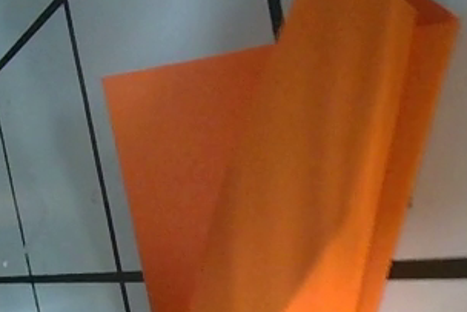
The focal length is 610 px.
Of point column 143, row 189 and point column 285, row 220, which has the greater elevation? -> Point column 285, row 220.
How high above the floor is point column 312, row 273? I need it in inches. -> 0.7 inches.
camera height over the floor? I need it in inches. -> 3.7 inches.
